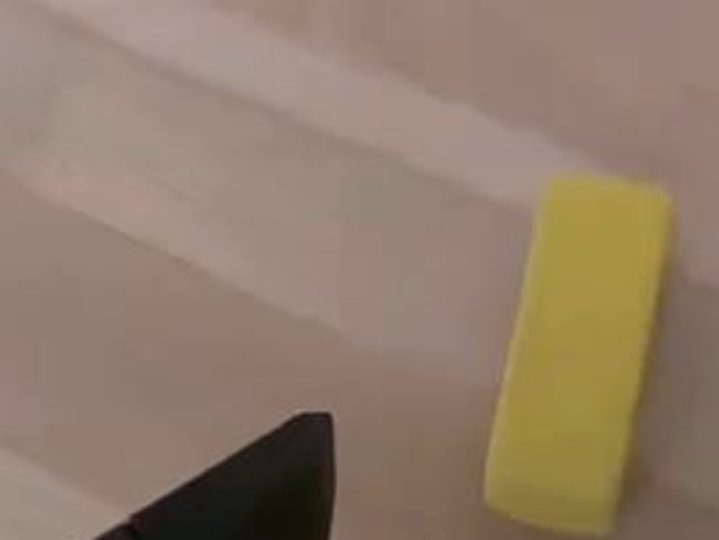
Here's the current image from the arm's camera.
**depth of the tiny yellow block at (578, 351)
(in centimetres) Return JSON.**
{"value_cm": 14}

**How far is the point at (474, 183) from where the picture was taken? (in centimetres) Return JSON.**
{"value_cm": 15}

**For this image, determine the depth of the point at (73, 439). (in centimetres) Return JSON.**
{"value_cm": 17}

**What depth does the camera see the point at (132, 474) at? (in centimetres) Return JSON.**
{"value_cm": 17}

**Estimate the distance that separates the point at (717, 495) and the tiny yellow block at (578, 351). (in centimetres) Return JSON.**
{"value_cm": 3}

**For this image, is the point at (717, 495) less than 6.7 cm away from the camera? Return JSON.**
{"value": false}

